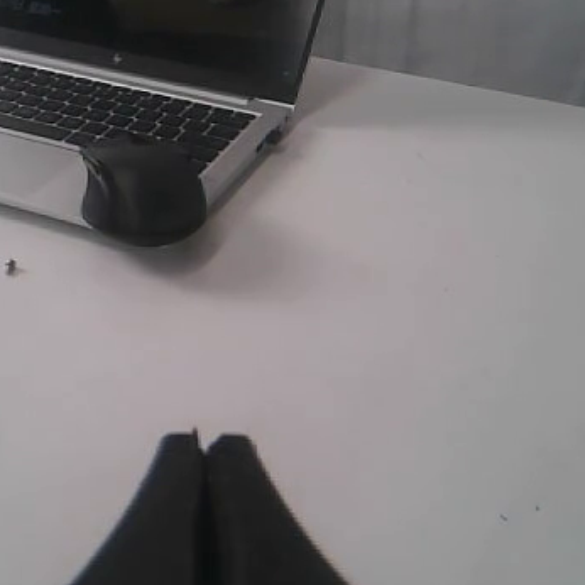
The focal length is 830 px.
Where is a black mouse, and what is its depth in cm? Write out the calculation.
Position in the image: (142, 200)
Opposite edges: (86, 192), (203, 189)
Apparent size = √((203 − 86)² + (192 − 189)²) = 117 px
Real size ≈ 6.4 cm
Distance from the camera = focal length × real size ÷ apparent size = 830 × 6.4 ÷ 117 = 45.4 cm
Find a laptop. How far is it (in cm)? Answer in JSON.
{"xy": [158, 22], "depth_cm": 63.8}
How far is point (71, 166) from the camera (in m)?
0.528
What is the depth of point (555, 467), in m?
0.344
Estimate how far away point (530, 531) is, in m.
0.316
